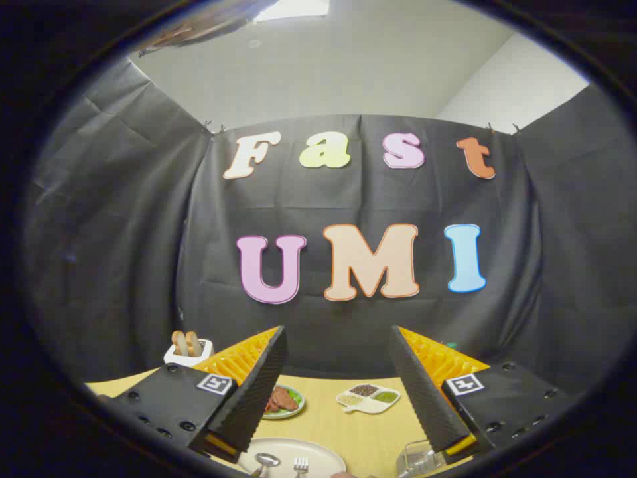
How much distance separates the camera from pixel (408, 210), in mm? The camera is 747 mm from pixel (408, 210).
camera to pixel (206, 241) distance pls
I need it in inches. 33.6 in.
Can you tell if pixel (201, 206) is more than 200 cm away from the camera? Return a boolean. False
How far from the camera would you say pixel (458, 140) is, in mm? Estimated at 767 mm.
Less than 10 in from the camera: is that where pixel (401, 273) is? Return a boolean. False
